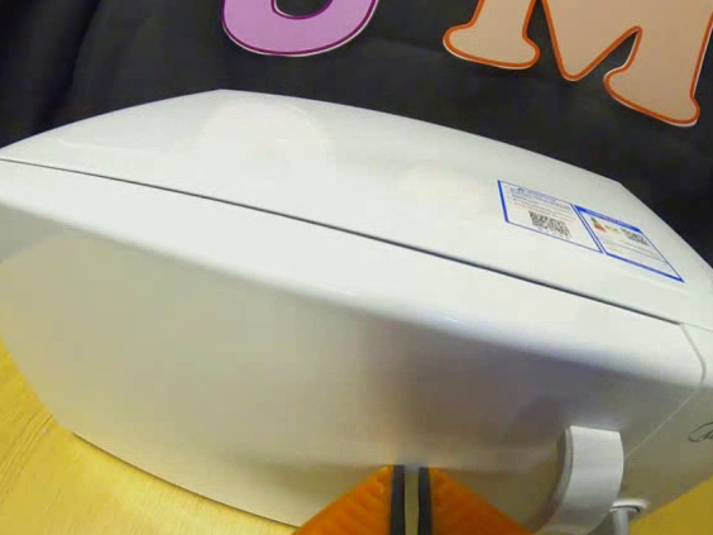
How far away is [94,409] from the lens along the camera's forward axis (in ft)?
0.532

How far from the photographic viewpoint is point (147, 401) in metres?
0.138

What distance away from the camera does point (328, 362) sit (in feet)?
0.329

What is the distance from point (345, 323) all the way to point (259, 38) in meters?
0.581

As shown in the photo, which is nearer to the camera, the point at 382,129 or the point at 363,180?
the point at 363,180

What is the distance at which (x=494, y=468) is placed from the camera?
0.374 ft

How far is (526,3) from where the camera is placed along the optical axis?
0.350m

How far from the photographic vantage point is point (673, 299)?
0.111 metres

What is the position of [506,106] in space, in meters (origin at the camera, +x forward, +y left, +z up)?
(0.434, -0.174, 0.227)

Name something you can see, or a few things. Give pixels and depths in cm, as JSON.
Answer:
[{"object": "white microwave oven", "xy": [368, 316], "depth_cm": 9.0}]

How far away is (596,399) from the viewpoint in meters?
0.089

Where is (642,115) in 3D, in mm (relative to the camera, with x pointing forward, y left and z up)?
(375, -342, 226)

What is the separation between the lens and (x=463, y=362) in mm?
91

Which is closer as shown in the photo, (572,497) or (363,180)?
(572,497)

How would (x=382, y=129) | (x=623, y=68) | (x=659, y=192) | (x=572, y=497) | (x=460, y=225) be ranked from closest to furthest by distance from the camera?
(x=572, y=497) → (x=460, y=225) → (x=382, y=129) → (x=623, y=68) → (x=659, y=192)

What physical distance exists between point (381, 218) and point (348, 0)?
1.628 ft

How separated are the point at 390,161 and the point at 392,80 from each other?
36.3cm
